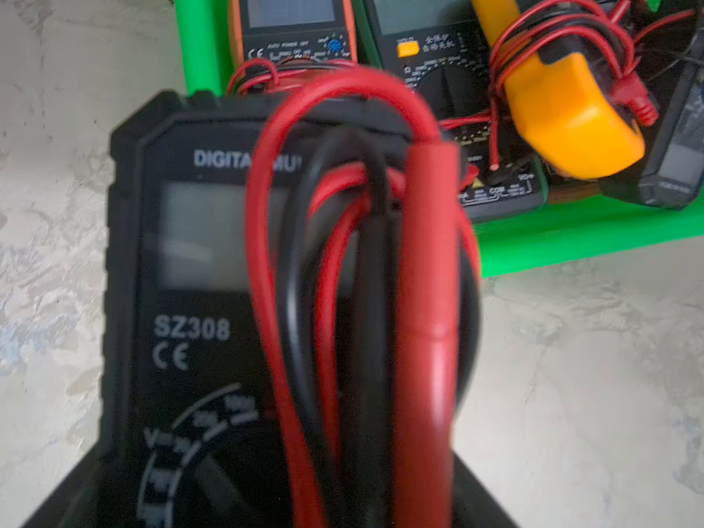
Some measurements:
Prompt: please estimate depth for pixel (x=494, y=447)
Response: 333 mm

Prompt: Does pixel (x=183, y=275) lie farther from the camera than pixel (x=436, y=16)? Answer yes or no.
Response: no

Prompt: Depth-wise, which is further back, pixel (x=136, y=526) or pixel (x=4, y=92)?
Response: pixel (x=4, y=92)

Prompt: Which of these is closer to the viewer: pixel (x=148, y=367) or pixel (x=61, y=156)?
Response: pixel (x=148, y=367)

